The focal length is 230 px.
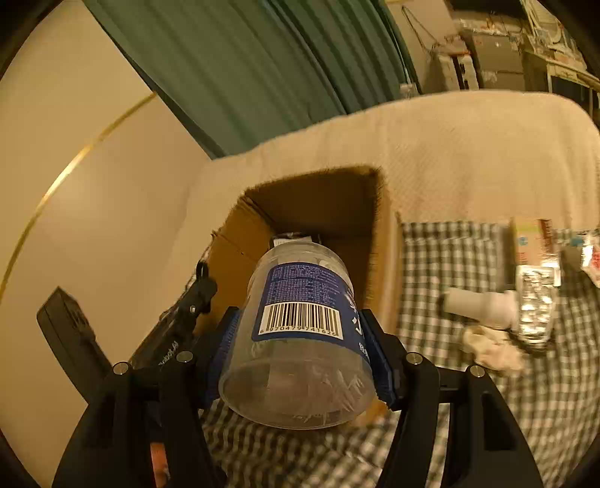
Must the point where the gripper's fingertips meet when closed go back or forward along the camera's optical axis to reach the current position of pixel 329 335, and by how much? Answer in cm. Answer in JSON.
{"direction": "back", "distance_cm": 4.9}

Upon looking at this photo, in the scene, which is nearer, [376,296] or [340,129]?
[376,296]

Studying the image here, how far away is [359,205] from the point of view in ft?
0.97

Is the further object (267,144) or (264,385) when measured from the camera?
(267,144)

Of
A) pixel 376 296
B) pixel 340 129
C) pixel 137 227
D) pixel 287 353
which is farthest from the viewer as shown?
pixel 137 227

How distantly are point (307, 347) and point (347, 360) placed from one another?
0.02m

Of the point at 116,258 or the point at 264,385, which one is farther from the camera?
the point at 116,258

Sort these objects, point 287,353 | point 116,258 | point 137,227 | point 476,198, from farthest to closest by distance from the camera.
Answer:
point 137,227
point 116,258
point 476,198
point 287,353

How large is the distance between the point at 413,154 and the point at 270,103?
1.25 meters

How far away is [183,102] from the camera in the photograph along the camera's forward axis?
77.8 centimetres

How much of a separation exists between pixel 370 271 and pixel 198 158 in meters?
0.95

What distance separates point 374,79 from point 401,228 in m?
2.04

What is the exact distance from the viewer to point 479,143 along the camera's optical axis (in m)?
0.28

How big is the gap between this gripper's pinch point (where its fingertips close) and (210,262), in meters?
0.21

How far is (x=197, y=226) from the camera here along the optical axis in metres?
0.64

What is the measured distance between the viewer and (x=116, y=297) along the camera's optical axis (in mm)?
567

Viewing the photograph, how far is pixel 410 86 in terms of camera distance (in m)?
1.21

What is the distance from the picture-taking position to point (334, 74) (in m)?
1.67

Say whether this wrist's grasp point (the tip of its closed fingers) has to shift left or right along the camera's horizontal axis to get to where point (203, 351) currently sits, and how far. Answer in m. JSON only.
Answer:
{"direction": "left", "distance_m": 0.039}

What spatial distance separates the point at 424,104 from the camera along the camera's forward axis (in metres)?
0.38

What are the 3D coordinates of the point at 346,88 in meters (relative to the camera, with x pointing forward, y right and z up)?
(1.758, 0.437, 1.550)

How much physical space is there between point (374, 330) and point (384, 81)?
2262 millimetres

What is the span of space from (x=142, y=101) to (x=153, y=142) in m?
0.20

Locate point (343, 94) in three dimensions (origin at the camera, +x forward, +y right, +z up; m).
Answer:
(1.828, 0.416, 1.517)

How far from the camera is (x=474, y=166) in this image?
277mm

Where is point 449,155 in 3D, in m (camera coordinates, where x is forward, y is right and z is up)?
(0.304, 0.250, 0.161)

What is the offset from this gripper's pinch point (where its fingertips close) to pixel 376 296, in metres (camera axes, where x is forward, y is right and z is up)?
(0.041, 0.057, 0.002)
